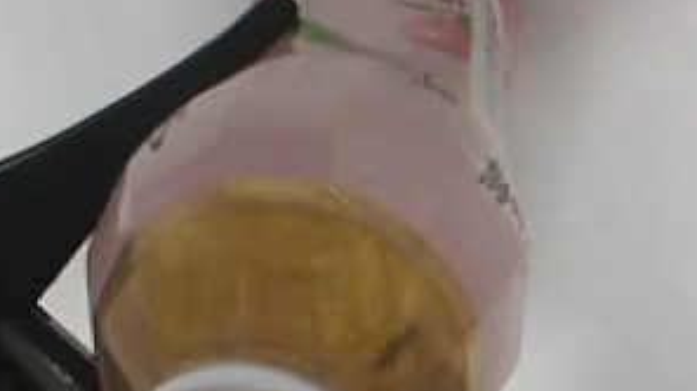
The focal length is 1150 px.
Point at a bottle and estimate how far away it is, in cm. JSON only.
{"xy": [307, 253], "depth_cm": 12.8}
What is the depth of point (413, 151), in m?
0.144
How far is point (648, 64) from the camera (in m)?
0.285
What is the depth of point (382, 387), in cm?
12.9
